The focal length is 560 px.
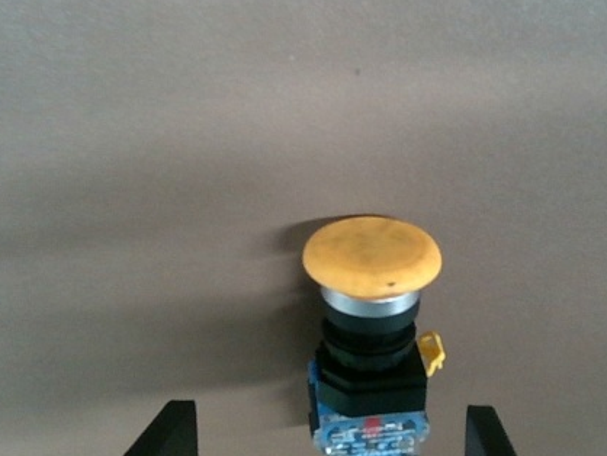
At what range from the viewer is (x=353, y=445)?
17.4 centimetres

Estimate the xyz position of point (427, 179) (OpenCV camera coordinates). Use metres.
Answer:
(0.038, -0.015, 0.169)

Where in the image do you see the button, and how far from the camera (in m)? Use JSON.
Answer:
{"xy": [368, 344], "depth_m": 0.159}

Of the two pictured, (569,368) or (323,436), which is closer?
(323,436)

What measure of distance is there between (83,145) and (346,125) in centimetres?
7.2

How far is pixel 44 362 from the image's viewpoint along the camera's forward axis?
19.0cm

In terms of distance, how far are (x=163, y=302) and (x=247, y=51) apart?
8.2 cm

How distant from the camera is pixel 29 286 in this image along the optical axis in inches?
7.02

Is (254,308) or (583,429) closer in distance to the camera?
(254,308)

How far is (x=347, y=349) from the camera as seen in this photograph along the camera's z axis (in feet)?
0.531

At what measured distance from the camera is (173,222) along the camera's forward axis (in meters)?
0.171

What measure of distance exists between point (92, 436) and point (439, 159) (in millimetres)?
152

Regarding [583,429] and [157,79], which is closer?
[157,79]

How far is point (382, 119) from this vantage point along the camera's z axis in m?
0.161

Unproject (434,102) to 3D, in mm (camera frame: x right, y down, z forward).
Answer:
(38, -36, 159)

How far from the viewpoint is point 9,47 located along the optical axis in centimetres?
15.0

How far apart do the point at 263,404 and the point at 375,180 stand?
0.091 m

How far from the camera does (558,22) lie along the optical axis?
0.150 metres
